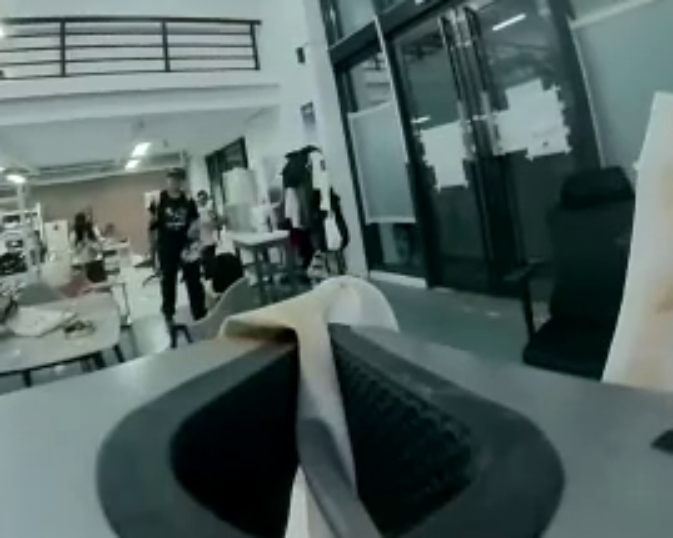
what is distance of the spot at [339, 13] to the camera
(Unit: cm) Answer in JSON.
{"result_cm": 367.1}
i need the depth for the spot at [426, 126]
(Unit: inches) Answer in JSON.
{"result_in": 127.0}
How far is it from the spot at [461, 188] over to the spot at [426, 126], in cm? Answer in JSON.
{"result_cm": 65.8}
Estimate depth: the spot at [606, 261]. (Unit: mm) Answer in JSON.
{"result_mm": 1622}
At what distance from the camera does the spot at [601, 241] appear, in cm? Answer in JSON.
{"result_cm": 164.0}
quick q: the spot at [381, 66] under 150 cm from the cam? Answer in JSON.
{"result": false}
